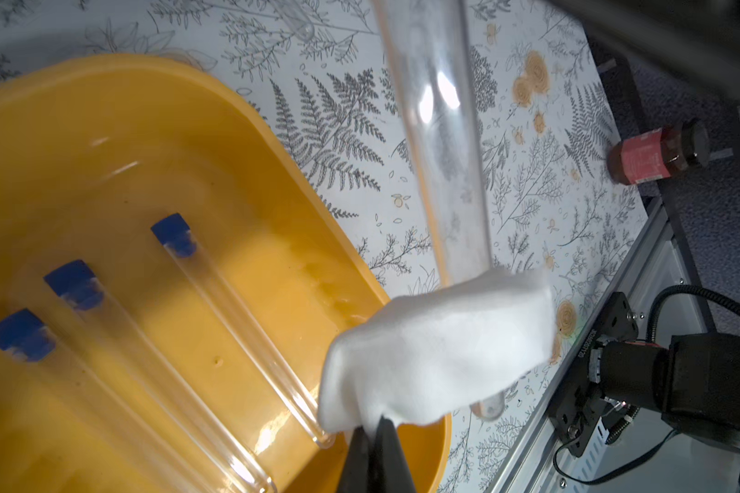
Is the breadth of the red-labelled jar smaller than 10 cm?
yes
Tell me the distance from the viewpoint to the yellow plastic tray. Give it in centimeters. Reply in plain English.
The z-distance from the camera to the yellow plastic tray is 14.2 cm.
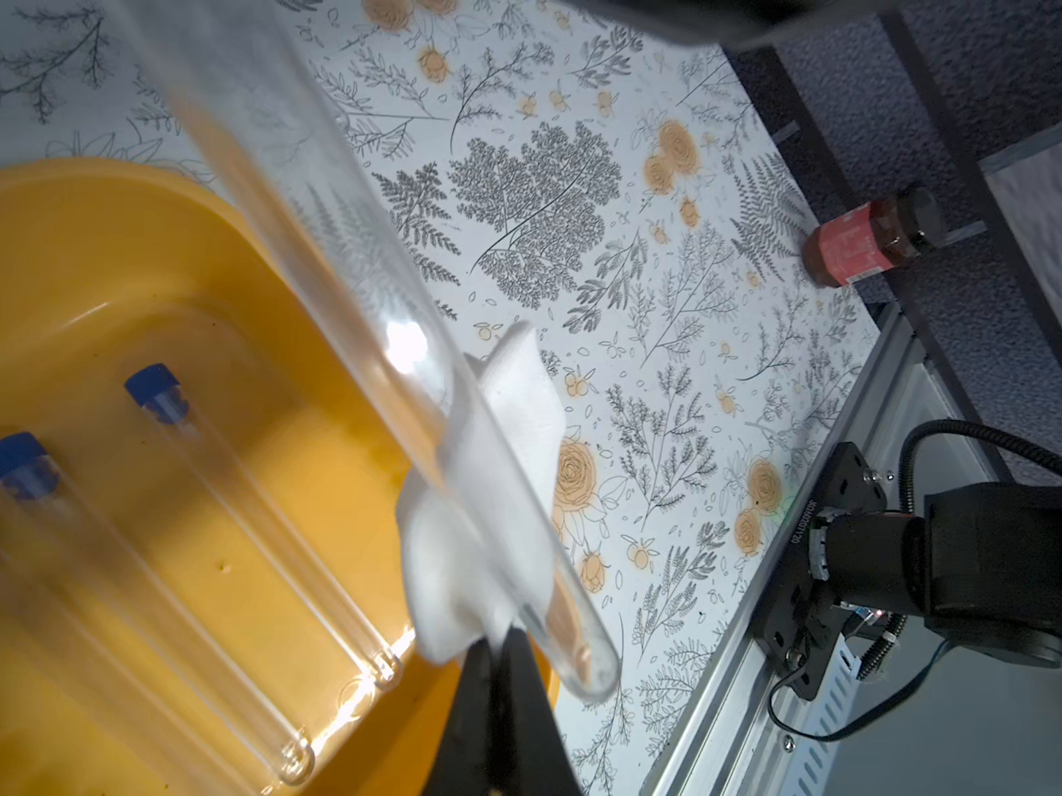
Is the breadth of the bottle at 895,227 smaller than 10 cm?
yes
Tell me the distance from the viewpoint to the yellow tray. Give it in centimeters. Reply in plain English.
The z-distance from the camera to the yellow tray is 15.6 cm.
